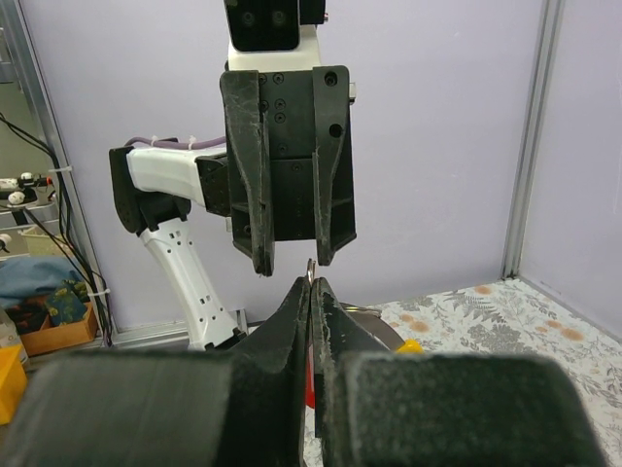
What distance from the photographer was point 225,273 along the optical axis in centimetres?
86.6

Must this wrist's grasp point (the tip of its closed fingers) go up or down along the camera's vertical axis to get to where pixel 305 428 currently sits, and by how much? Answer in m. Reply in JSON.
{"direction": "down", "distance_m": 0.023}

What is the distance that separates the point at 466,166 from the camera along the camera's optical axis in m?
0.907

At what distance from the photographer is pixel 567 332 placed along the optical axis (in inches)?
30.59

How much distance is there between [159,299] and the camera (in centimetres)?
84.5

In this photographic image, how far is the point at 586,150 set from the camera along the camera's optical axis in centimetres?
78.7

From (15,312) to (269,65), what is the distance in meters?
0.878

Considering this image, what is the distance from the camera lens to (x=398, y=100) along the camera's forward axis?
2.655ft

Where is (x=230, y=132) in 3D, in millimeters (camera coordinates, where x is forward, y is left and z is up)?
(205, 45, 57)

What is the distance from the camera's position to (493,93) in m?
0.855

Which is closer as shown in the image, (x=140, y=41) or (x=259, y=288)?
(x=140, y=41)

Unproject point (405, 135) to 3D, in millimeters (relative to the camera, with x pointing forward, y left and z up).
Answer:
(842, -202, 226)

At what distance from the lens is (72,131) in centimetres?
67.9

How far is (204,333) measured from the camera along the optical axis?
0.538 m

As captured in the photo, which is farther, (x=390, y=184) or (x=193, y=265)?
(x=390, y=184)

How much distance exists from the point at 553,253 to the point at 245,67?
928mm

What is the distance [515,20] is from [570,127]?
0.258 metres

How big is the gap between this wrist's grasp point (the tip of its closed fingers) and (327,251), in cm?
2.1

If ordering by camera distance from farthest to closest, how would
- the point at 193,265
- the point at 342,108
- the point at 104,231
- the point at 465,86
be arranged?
the point at 465,86, the point at 104,231, the point at 193,265, the point at 342,108

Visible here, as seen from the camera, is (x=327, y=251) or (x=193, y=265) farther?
(x=193, y=265)

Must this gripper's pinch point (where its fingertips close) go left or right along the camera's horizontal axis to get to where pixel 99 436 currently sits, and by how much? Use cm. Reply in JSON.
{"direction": "left", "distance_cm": 1.7}

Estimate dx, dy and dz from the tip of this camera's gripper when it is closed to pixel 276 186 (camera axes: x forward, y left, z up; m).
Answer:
(0.082, 0.022, 0.050)

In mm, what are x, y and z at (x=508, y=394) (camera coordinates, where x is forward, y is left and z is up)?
(32, -16, -13)

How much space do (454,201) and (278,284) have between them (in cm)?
47.5

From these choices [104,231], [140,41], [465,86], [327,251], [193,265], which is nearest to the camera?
[327,251]

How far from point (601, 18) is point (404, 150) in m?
0.433

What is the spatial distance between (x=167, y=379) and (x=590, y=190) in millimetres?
971
